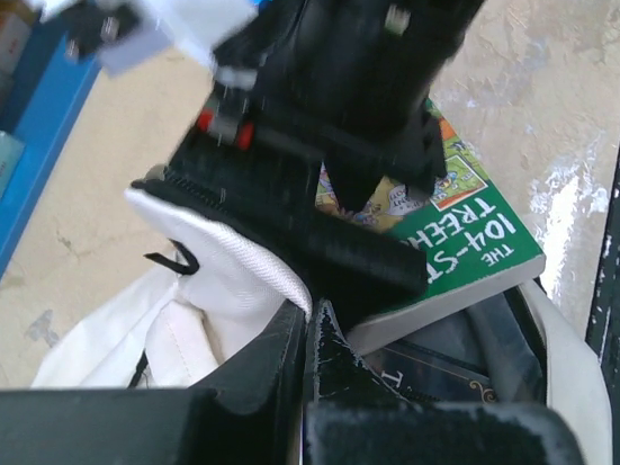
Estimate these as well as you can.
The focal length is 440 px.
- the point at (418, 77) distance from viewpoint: 15.1 cm
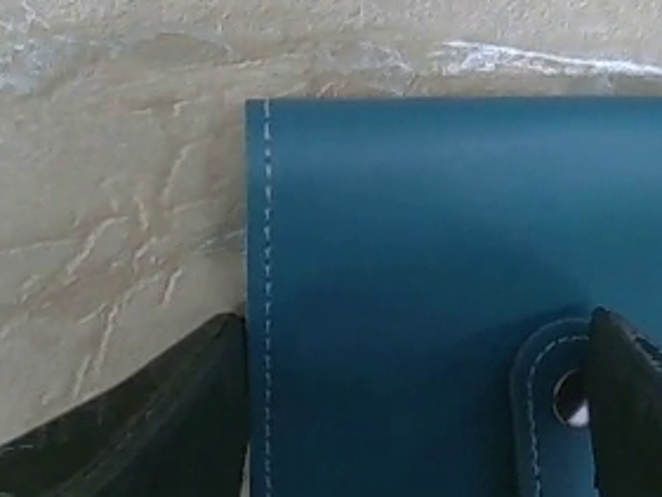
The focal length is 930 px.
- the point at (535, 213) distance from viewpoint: 13.8 cm
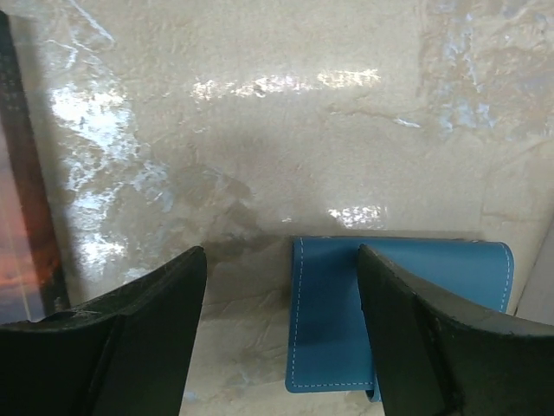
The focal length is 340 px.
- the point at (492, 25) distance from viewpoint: 15.1 cm
